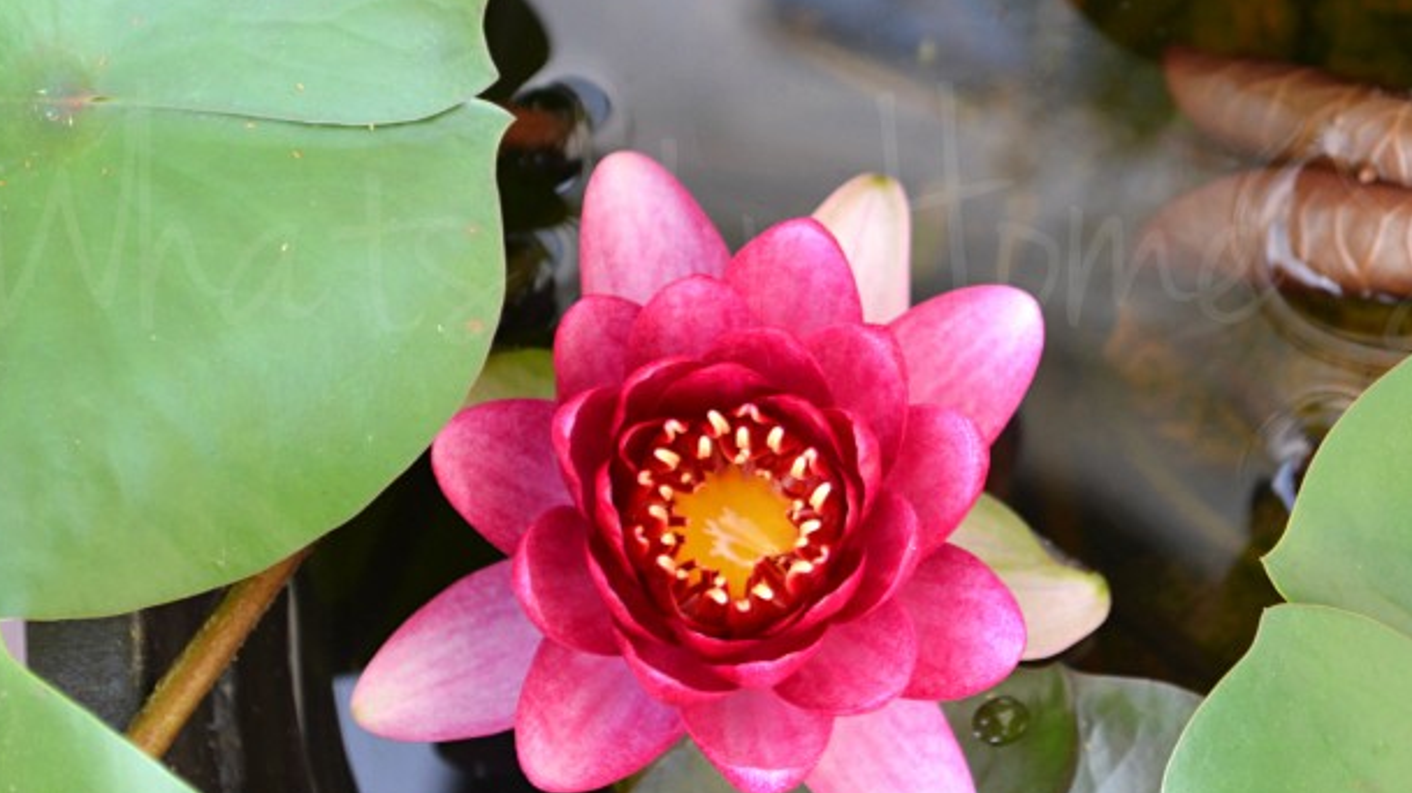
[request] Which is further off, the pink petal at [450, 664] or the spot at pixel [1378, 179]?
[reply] the spot at pixel [1378, 179]
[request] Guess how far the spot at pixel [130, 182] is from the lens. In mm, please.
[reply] It's roughly 318 mm from the lens.
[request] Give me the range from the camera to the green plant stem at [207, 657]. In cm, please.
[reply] Somewhere near 35.0 cm.
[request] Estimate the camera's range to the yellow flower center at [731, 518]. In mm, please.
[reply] It's 320 mm away.
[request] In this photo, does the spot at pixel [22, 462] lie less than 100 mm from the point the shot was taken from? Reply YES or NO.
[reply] NO.
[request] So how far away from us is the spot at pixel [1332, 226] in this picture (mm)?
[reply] 428 mm.
